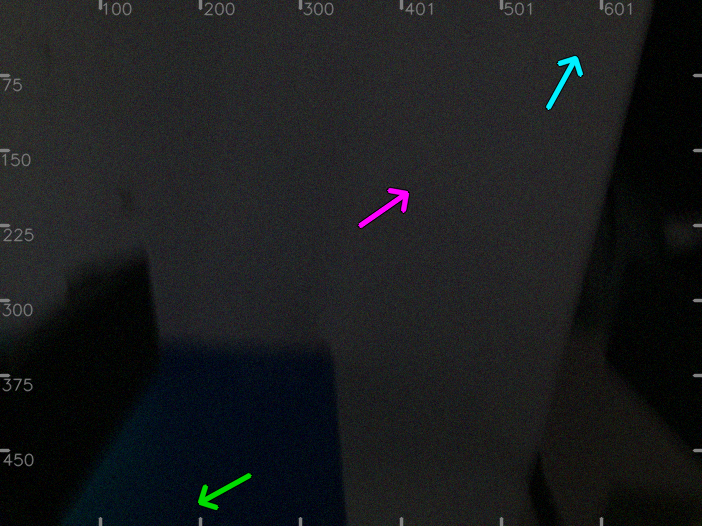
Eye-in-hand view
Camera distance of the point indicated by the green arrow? 164 millimetres
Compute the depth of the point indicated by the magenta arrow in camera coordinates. 260 millimetres
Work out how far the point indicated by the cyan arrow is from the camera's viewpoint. 248 millimetres
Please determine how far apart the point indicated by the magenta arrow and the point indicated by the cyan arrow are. 111 millimetres
